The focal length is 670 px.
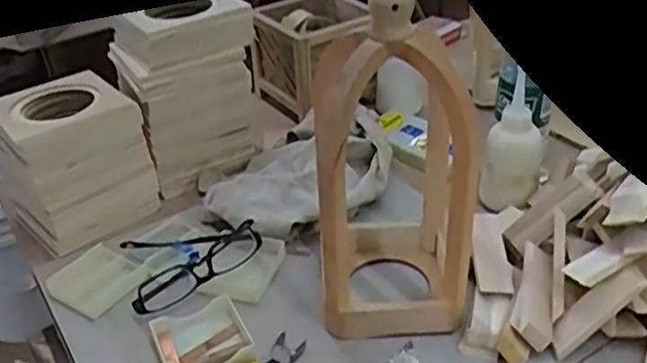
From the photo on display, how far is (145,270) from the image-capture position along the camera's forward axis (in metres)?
0.625

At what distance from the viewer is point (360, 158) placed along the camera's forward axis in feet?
2.555

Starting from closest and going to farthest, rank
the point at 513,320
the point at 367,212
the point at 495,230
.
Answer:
1. the point at 513,320
2. the point at 495,230
3. the point at 367,212

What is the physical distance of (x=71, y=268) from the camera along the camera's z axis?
63.5 cm

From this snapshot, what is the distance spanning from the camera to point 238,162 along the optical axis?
804 millimetres

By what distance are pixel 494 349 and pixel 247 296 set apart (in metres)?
0.223

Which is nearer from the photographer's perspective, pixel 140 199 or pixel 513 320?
pixel 513 320

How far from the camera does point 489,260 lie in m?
0.606

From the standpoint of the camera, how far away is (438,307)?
0.570 m

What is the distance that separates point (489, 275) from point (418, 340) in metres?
0.090

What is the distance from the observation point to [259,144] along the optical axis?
853 millimetres

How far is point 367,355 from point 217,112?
0.360 m

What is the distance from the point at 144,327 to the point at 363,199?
25.7cm

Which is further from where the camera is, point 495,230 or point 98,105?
point 98,105

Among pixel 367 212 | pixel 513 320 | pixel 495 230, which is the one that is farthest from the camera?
pixel 367 212

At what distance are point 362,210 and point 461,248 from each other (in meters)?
0.205

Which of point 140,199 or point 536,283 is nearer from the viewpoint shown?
point 536,283

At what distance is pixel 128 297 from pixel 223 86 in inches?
10.78

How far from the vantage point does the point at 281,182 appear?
69.6 centimetres

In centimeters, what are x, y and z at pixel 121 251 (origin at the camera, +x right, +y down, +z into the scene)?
(-19.4, 6.7, 64.5)

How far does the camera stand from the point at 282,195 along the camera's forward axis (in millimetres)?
684

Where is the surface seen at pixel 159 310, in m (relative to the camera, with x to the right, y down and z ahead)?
(-0.147, 0.116, 0.601)

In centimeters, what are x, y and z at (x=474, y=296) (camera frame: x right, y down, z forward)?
(13.2, 10.0, 58.2)
